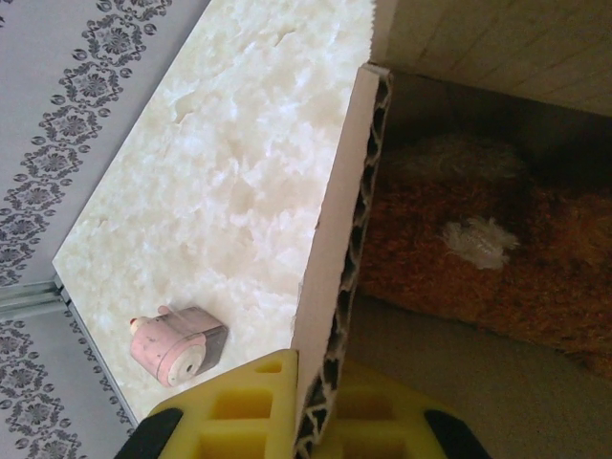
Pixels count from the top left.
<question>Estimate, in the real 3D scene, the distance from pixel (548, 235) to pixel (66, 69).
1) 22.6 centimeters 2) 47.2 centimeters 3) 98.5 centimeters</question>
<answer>2) 47.2 centimeters</answer>
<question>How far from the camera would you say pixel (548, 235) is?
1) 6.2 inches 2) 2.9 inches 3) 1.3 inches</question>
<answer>1) 6.2 inches</answer>
